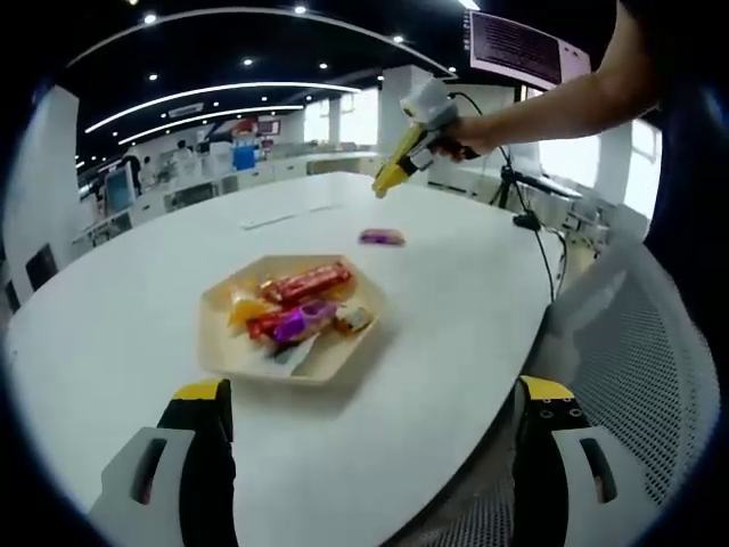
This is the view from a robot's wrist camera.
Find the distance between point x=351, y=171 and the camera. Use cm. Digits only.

293.9

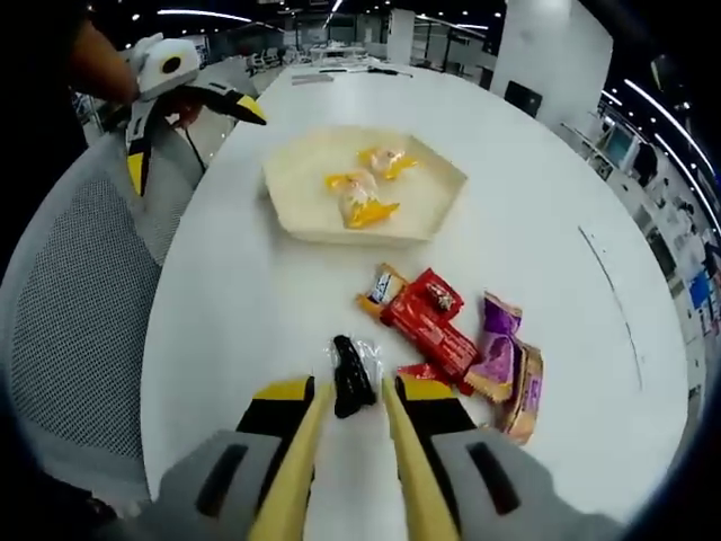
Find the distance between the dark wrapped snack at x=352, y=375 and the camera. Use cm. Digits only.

14.2

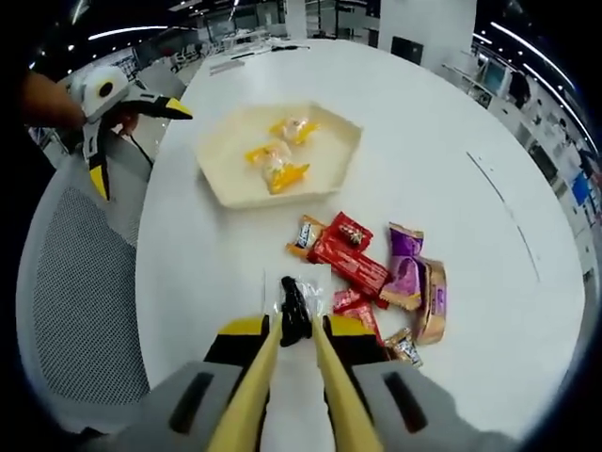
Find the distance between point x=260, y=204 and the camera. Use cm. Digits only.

19.9

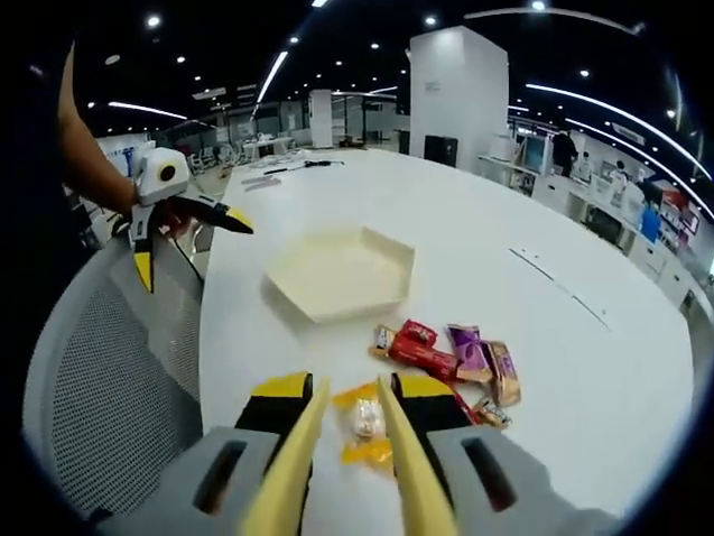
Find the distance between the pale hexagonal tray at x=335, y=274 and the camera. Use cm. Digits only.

35.3

